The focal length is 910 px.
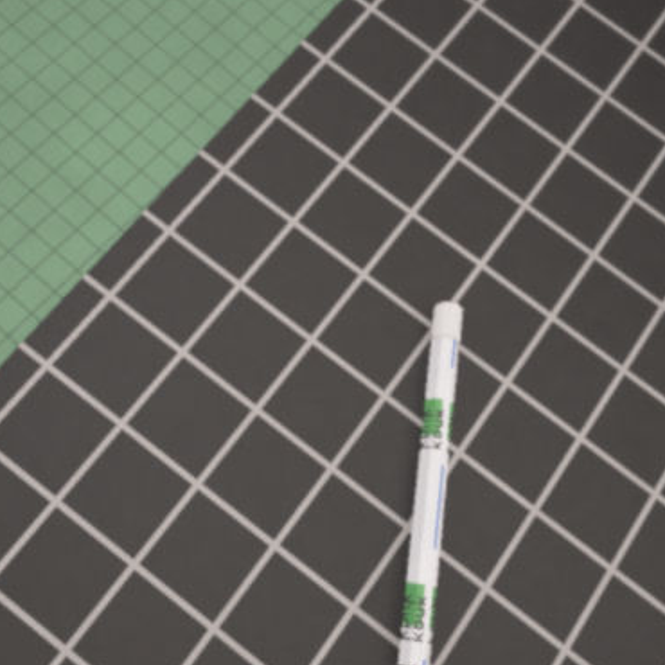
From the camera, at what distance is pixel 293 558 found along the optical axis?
31.3 cm

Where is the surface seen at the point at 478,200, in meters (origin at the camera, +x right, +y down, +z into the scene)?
(0.059, -0.053, 0.369)

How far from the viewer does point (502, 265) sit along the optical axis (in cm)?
36.3

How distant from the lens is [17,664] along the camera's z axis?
11.24 inches

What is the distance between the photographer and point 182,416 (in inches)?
12.59

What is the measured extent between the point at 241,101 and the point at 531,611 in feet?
0.729

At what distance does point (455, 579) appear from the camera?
32.1cm

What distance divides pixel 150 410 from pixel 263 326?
0.171 ft

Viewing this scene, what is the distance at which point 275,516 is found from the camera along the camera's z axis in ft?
1.035

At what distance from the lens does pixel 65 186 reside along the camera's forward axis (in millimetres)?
338

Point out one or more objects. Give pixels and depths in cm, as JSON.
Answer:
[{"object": "pencil", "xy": [430, 489], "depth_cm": 31.9}]

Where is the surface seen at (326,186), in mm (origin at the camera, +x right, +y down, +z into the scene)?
(-3, -58, 358)

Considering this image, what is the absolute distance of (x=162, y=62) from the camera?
36.2 centimetres
